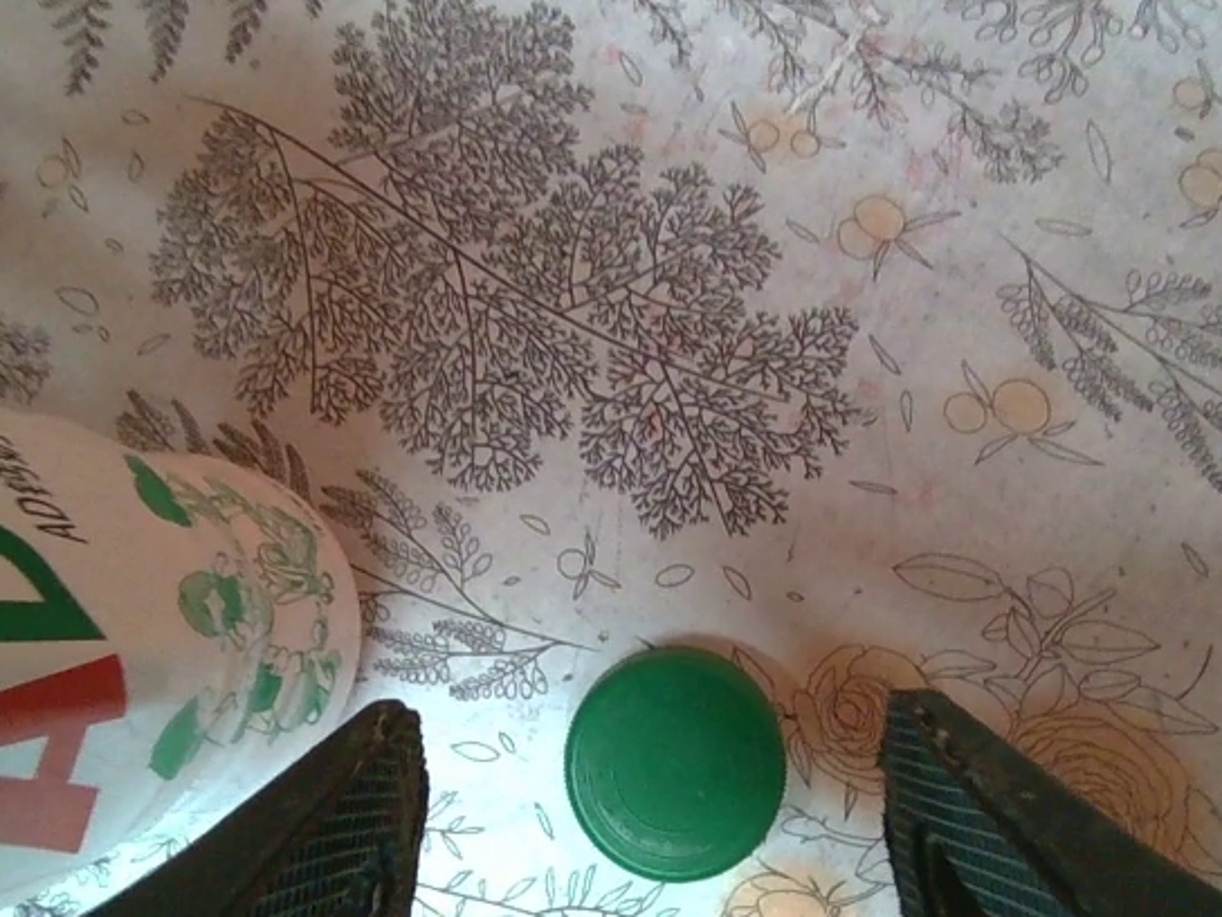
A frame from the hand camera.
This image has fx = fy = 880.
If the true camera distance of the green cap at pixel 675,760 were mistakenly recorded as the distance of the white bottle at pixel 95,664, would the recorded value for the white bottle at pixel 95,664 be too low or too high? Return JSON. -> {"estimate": "too high"}
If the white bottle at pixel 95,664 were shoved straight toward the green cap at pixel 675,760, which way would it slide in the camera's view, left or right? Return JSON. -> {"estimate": "right"}
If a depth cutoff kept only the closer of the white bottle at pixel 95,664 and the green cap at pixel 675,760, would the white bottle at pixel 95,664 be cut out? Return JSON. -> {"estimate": "no"}
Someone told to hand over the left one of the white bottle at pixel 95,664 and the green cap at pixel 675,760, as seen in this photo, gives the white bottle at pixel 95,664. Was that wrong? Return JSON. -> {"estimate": "no"}
